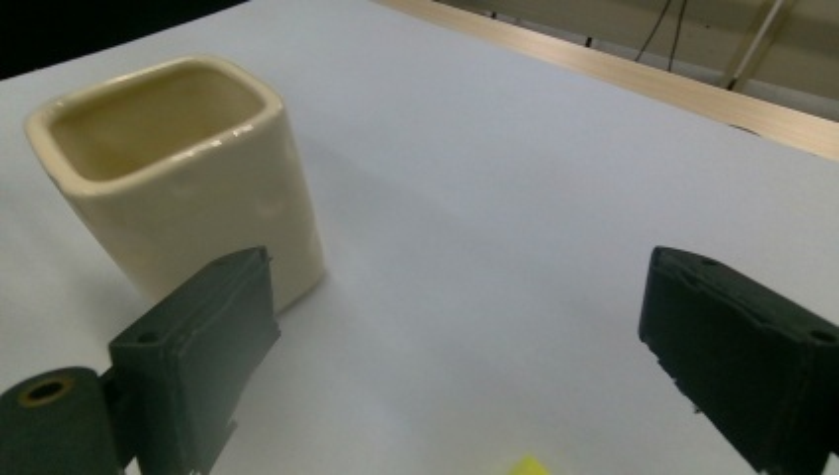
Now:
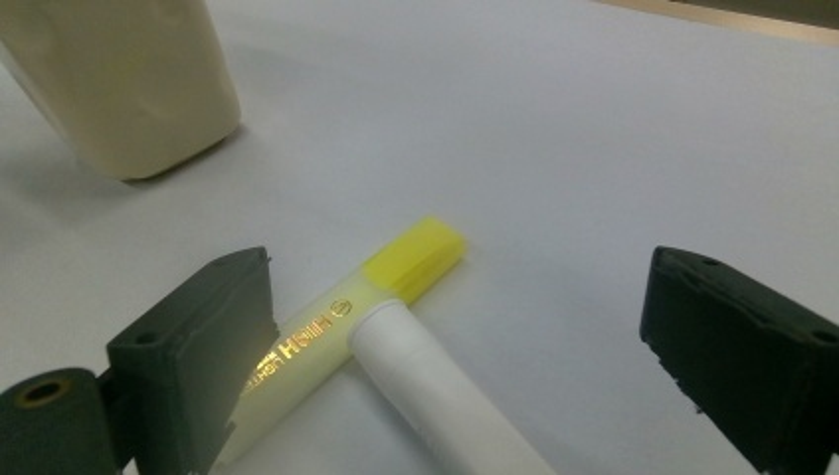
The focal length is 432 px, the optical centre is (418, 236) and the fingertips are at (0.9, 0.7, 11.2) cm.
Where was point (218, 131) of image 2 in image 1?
[303, 284]
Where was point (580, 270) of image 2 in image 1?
out of view
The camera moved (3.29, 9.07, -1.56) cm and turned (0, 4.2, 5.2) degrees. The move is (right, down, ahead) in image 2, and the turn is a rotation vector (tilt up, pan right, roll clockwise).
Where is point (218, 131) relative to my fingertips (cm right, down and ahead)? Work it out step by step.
In image 1: (303, 284)
Lens distortion: small
Without the rotation = (303, 284) rotated by (0, -4.2, -5.2) degrees = (273, 297)
Parallax in y = 297 − 131 = 166 px
Pixels from centre = 297 − 236 = 61 px
Depth = (focal length × move down − pixels from centre × move ahead) / parallax = (432 × 9.07 − 61 × (-1.56)) / 166 = (3918.24 − (-95.16)) / 166 = 4013.4 / 166 = 24.2 cm
Right of the camera = (x − centre x) × depth / focal length = (218 − 418) × 24.2 / 432 = -11.2 cm
Down from the camera = (y − centre y) × depth / focal length = (131 − 236) × 24.2 / 432 = -5.9 cm
Offset = (right, down, depth) − fingertips = (-11.2, -5.9, 24.2) − (0.9, 0.7, 11.2) = (-12.1, -6.6, 13.0) cm
Would the fingertips close on that exact spot? no
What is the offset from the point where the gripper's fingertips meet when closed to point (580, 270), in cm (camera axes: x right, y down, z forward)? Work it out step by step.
In image 1: out of view, so can't triangulate
Depth by eye ≈ 17.9 cm
Right of the camera = (x − centre x) × depth / focal length = (580 − 418) × 17.9 / 432 = 6.7 cm
Down from the camera = (y − centre y) × depth / focal length = (270 − 236) × 17.9 / 432 = 1.4 cm
Offset = (right, down, depth) − fingertips = (6.7, 1.4, 17.9) − (0.9, 0.7, 11.2) = (5.8, 0.7, 6.7) cm
Would the fingertips close on that exact spot? no
